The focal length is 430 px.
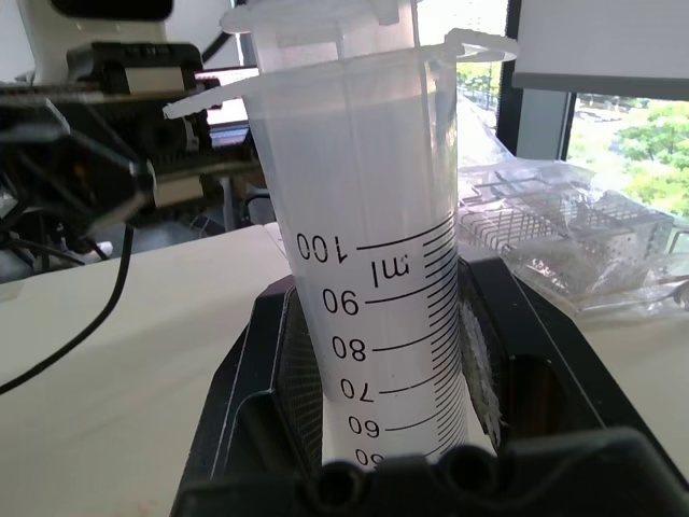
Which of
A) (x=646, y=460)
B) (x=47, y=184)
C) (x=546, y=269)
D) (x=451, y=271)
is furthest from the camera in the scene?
(x=546, y=269)

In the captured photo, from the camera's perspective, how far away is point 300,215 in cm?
7.0

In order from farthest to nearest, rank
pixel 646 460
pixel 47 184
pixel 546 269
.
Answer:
pixel 546 269 → pixel 47 184 → pixel 646 460

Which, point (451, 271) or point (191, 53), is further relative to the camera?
point (191, 53)

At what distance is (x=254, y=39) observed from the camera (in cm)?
6.7

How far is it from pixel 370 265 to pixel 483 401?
1.24 inches

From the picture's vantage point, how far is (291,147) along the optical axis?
0.216 feet

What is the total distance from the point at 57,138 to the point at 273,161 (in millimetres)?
71

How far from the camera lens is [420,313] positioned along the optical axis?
7.5 cm

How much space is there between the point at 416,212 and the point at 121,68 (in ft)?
0.325

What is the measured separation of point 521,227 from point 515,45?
1.188ft

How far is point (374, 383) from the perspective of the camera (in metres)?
0.080

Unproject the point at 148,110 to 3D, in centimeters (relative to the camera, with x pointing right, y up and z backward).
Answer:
(-5.5, 4.2, -12.1)

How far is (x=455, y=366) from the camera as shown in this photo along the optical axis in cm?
8.7

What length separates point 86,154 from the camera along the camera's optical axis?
4.24 inches

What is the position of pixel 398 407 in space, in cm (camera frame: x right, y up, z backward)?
(1.2, -2.9, -8.2)

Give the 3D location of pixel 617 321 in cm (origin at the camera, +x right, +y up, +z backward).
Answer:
(25.5, -5.8, -38.3)

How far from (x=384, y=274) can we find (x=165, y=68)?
97 mm

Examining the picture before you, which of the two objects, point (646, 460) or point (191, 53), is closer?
point (646, 460)

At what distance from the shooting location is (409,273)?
7.1 centimetres

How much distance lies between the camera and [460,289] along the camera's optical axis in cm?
8.3

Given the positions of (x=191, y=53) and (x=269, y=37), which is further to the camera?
(x=191, y=53)
